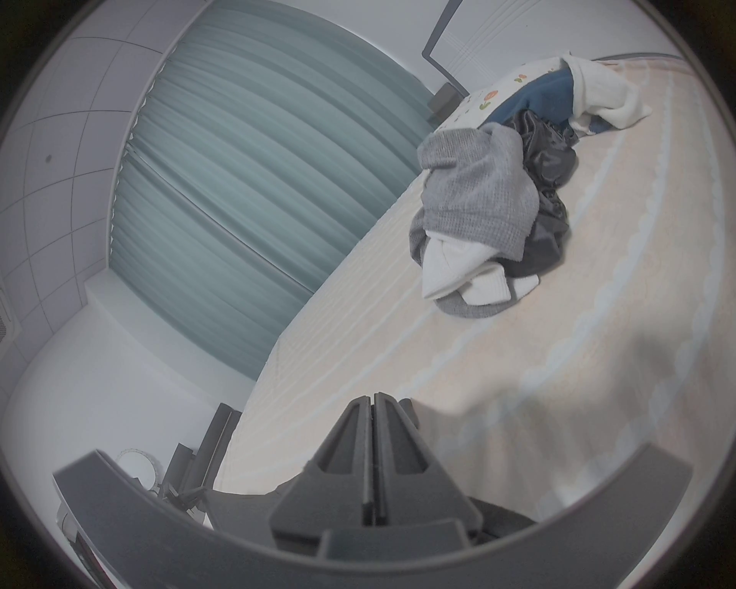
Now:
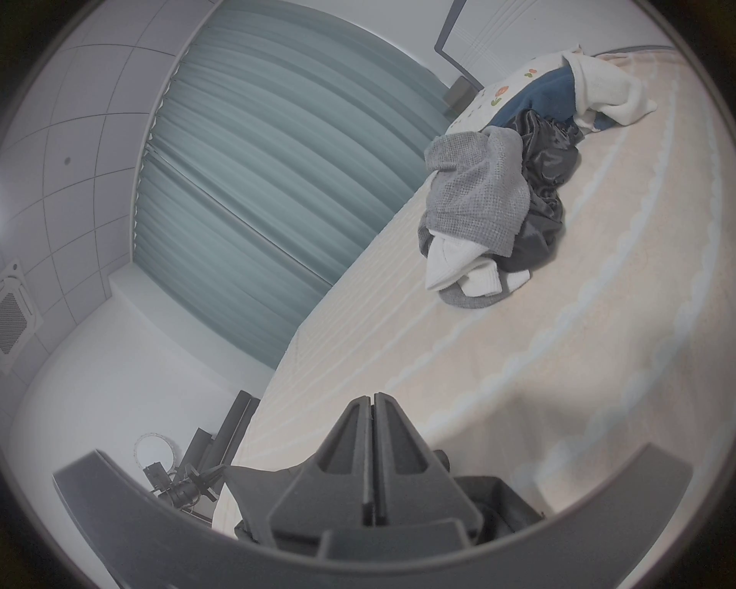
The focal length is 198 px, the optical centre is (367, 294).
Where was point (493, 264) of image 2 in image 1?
[501, 268]
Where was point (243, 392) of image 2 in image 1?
[224, 405]
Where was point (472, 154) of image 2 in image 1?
[471, 150]
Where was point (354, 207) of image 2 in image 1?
[336, 213]
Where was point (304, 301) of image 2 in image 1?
[286, 309]
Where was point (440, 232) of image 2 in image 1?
[441, 233]
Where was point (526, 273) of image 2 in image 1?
[534, 278]
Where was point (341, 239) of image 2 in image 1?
[323, 245]
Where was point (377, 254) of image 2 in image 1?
[361, 261]
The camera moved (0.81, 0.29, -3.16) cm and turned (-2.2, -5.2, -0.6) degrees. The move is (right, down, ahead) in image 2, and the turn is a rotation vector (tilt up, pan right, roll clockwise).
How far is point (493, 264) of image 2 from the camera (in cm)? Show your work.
Match in image 1: (501, 268)
Lens distortion: too large to triangulate
Estimated depth ≈ 17.7 cm
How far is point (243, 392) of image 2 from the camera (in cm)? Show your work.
Match in image 1: (224, 405)
Lens distortion: too large to triangulate
Estimated depth ≈ 196.8 cm
